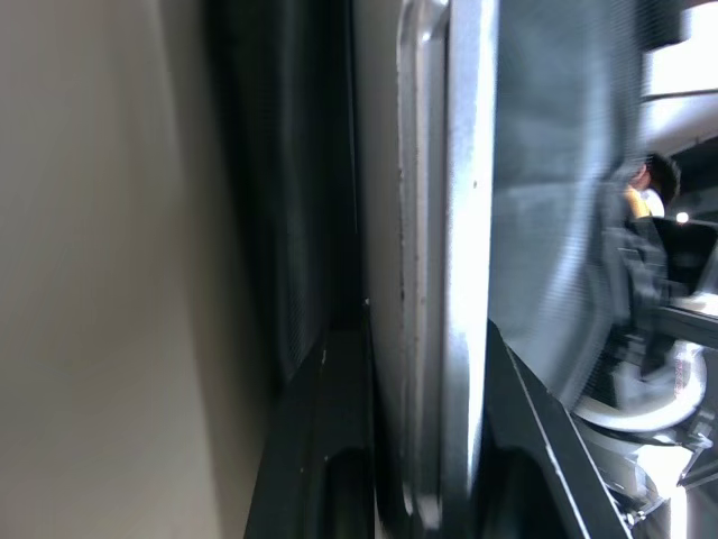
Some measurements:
<question>Does pixel (x=450, y=207) appear deeper in the image than pixel (x=301, y=193)?</question>
<answer>No.</answer>
<question>If I'm looking through this camera, how far away is pixel (x=534, y=394)? (in centimeters) No need to be exact. Digits only.</question>
<answer>7</answer>
<question>which of pixel (x=293, y=316) and pixel (x=481, y=456) does the camera see from farther away</question>
<answer>pixel (x=293, y=316)</answer>
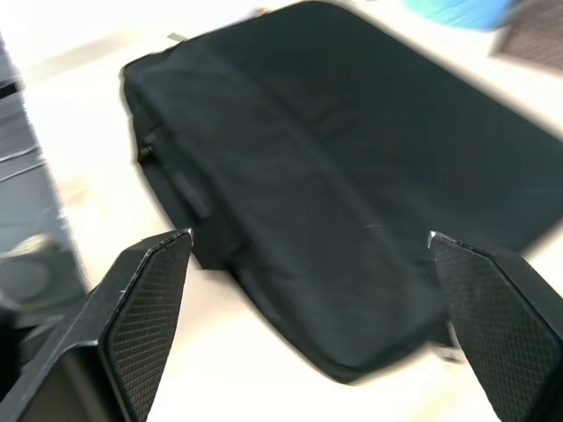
<question>Does pixel (x=504, y=364) appear deeper in the image than pixel (x=61, y=194)?</question>
<answer>No.</answer>
<question>If I'm looking through this camera, how far away is pixel (x=336, y=168)? (in centimeters) No need to be exact. Digits only.</question>
<answer>26</answer>
<question>which of pixel (x=492, y=311) and pixel (x=299, y=301) does the camera see from farther away</question>
<answer>pixel (x=299, y=301)</answer>
